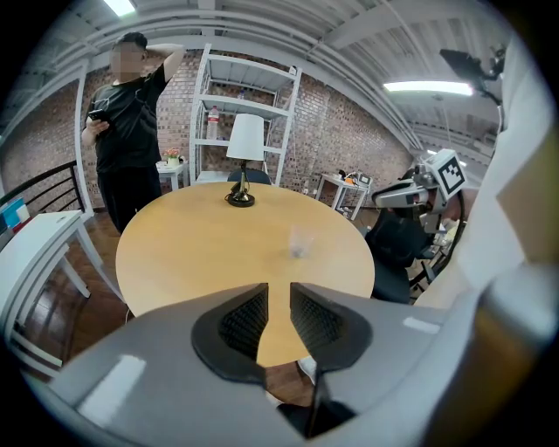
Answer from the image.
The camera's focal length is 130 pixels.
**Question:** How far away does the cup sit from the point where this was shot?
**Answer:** Its depth is about 34.4 centimetres.

